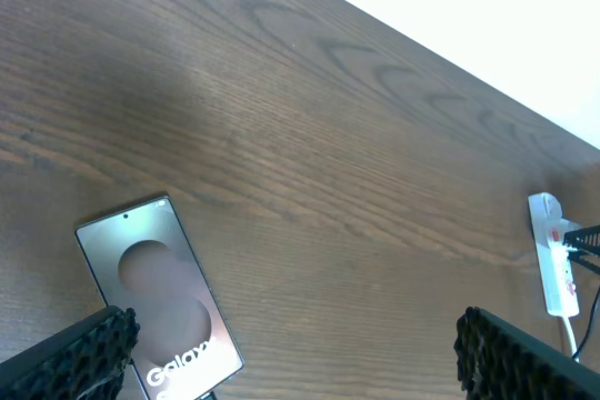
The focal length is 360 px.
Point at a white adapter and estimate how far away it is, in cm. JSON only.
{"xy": [550, 226], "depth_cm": 59.4}
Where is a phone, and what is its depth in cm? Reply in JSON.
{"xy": [142, 262], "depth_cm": 28.8}
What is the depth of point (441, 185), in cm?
52.5
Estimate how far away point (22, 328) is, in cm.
24.7
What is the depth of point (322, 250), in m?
0.391
